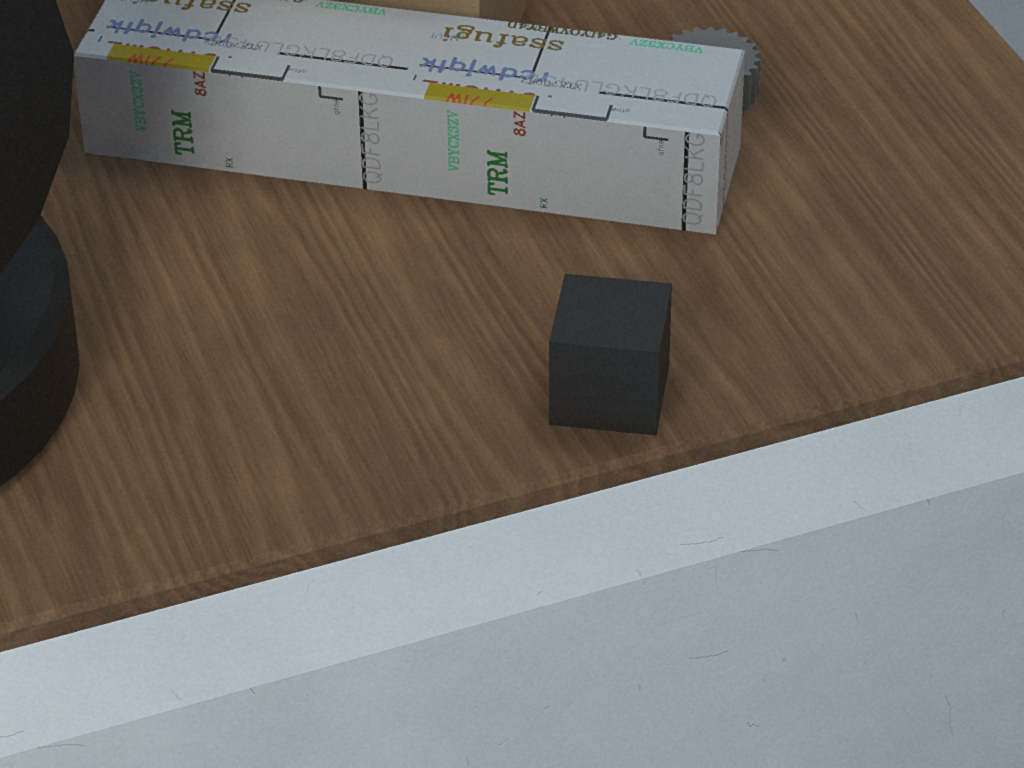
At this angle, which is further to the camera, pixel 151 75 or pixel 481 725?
pixel 151 75

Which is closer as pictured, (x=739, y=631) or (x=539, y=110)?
(x=739, y=631)

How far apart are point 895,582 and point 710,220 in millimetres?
418

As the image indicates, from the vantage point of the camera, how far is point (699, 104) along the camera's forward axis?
873 mm

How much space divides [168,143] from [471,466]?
0.536ft

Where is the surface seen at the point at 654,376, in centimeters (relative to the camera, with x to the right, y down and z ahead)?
(3.8, -0.2, 80.7)

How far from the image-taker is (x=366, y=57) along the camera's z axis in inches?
35.14

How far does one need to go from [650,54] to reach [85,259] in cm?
17.5

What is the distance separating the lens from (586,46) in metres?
0.896

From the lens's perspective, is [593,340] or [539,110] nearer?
[593,340]

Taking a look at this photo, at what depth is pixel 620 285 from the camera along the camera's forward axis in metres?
0.823

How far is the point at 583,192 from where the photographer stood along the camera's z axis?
2.909ft

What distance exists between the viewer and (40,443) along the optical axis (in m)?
0.810

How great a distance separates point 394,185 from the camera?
2.954 feet

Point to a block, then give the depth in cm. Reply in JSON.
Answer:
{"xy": [609, 354], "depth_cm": 80.4}

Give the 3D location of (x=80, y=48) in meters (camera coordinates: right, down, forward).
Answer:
(-0.127, -0.099, 0.897)

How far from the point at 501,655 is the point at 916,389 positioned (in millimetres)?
406

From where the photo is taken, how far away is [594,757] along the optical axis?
0.472m
